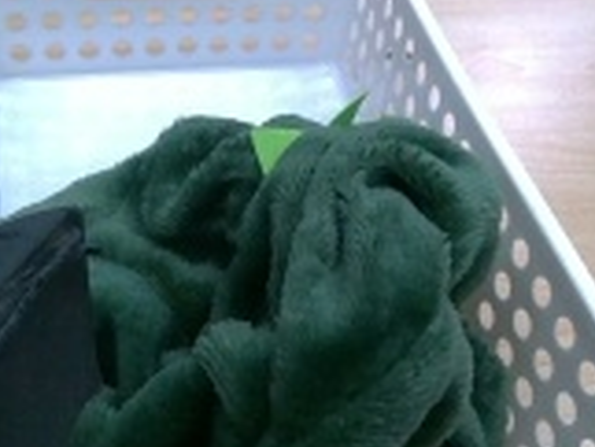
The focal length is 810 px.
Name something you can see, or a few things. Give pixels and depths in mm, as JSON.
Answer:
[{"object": "green cloth", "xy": [297, 319], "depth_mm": 170}]

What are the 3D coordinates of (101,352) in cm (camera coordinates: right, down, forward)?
(-5.4, 3.6, 22.4)

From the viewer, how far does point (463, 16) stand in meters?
0.425

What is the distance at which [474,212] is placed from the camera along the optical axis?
0.188 metres

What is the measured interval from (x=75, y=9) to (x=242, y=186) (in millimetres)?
156

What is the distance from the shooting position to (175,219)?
22.9 centimetres

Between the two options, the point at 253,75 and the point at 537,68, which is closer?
the point at 253,75

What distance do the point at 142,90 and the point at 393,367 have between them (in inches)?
8.76

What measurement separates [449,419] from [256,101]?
0.203 m

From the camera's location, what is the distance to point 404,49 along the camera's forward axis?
0.981 feet

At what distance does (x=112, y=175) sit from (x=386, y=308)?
0.402ft

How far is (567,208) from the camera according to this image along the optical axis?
33.6cm

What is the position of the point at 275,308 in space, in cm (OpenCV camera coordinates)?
(-0.5, 2.0, 19.0)

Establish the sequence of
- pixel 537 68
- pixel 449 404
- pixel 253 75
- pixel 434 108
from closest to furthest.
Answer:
pixel 449 404 < pixel 434 108 < pixel 253 75 < pixel 537 68

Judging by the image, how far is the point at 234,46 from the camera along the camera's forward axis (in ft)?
1.176

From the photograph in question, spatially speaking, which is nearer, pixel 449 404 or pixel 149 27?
pixel 449 404

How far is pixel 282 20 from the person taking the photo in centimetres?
35.4

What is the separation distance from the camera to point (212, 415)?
0.610 feet
